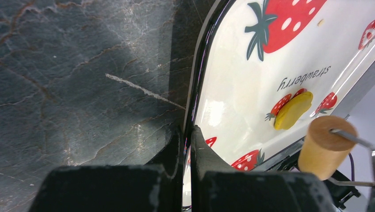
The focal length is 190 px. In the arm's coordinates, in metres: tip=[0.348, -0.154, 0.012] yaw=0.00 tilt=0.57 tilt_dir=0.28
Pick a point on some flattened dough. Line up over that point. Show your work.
Flattened dough: at (292, 110)
Spot straight below the gripper: (184, 125)
Gap right in the image: about 0.162 m
Gap up in the image: about -0.058 m, ignoring height (the point only appears above the landing spot because of the viewpoint)
Image right, in the arm's axes = (cos(yaw), sin(yaw)) = (cos(0.00), sin(0.00)) = (1.000, 0.000)
Image up, in the arm's axes = (-sin(yaw), cos(yaw)) = (0.000, 1.000)
Move = gap right * image right + gap up * image up = 0.162 * (1.000, 0.000) + (-0.058) * (0.000, 1.000) = (0.162, -0.058) m
Target = tip + move = (0.348, -0.154) + (0.162, -0.058) = (0.510, -0.212) m
Distance to move = sqrt(0.162^2 + (-0.058)^2) = 0.172 m
Already lined up (within 0.02 m)? 0.172 >= 0.02, so no
